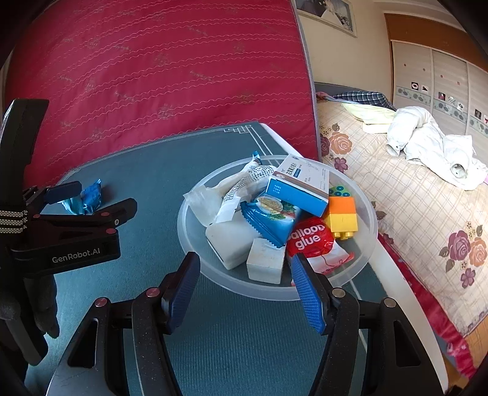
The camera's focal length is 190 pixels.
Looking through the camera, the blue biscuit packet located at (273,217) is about 17.0 centimetres away.
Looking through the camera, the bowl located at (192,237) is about 18.0 centimetres away.
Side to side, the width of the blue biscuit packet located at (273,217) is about 5.4 centimetres.
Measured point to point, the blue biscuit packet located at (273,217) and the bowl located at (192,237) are 8.1 centimetres apart.
